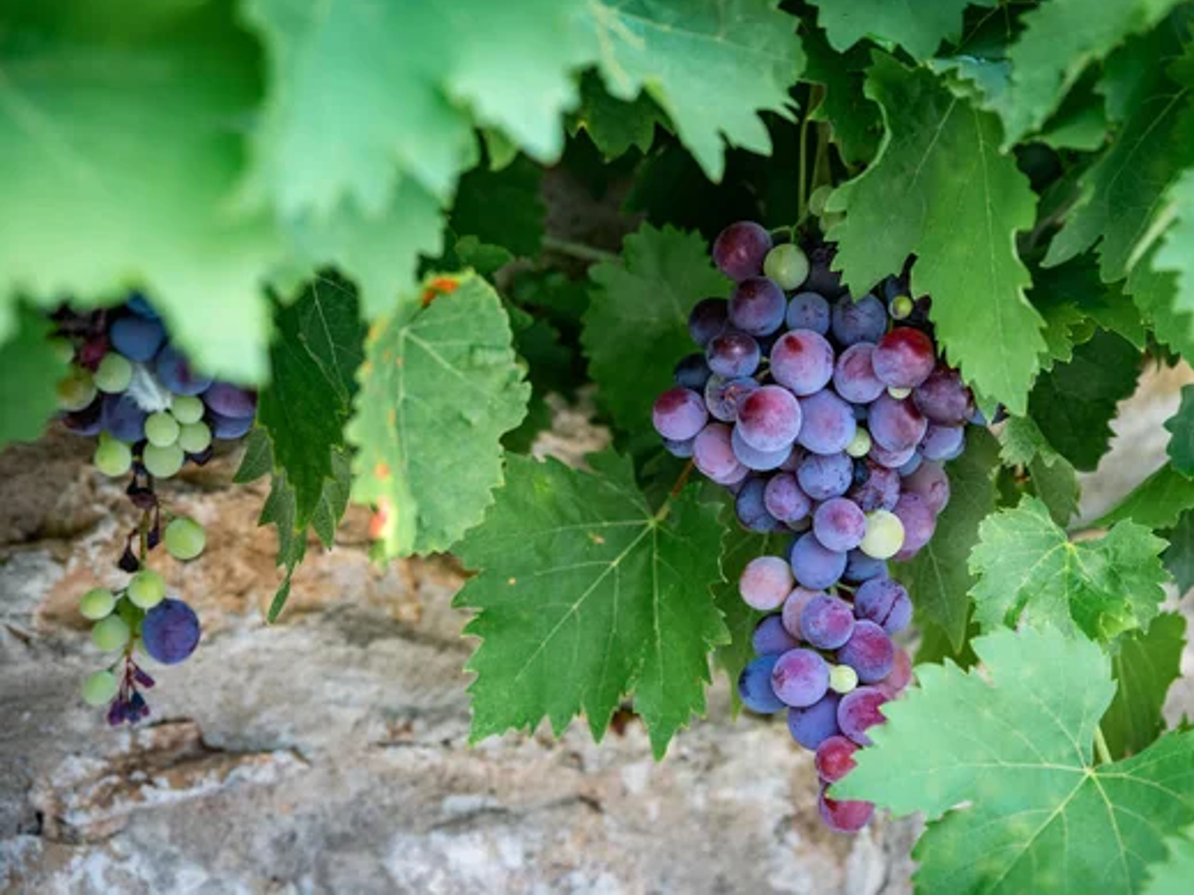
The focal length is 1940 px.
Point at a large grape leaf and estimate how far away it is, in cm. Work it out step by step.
Location: (944, 228)
Edge pixels: (879, 54), (1018, 412)
Apparent size = √((1018 − 879)² + (412 − 54)²) = 384 px
Actual size ≈ 10.3 cm
Depth = focal length × actual size ÷ apparent size = 1940 × 10.3 ÷ 384 = 52.0 cm
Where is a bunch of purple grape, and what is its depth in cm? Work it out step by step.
Location: (822, 477)
Edge pixels: (799, 247), (850, 831)
Apparent size = √((850 − 799)² + (831 − 247)²) = 586 px
Actual size ≈ 16.7 cm
Depth = focal length × actual size ÷ apparent size = 1940 × 16.7 ÷ 586 = 55.3 cm
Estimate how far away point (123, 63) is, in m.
0.377
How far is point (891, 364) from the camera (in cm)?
53.7
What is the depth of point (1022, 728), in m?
0.538
